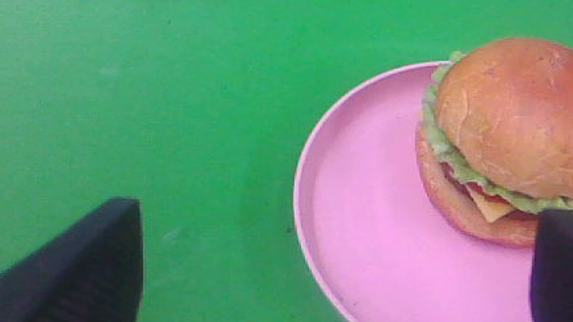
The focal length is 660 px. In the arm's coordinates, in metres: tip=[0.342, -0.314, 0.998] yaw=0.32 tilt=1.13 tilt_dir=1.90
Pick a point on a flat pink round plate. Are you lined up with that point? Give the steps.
Flat pink round plate: pixel (378, 247)
Spot straight below the gripper: below the image
Offset right in the image ≈ 0.022 m
Offset up in the image ≈ 0.130 m
Image right, in the arm's axes = (cos(yaw), sin(yaw)) = (cos(0.32), sin(0.32)) = (0.949, 0.315)
Image up, in the arm's axes = (-sin(yaw), cos(yaw)) = (-0.315, 0.949)
Move = offset right × image right + offset up × image up = 0.022 × (0.949, 0.315) + 0.130 × (-0.315, 0.949) = (-0.020, 0.130) m
New position = tip + move = (0.342, -0.314) + (-0.020, 0.130) = (0.322, -0.184) m
Distance to move = √((-0.020)² + 0.130²) = 0.132 m
Lined up (within 0.02 m)? 0.132 ≥ 0.02, so no
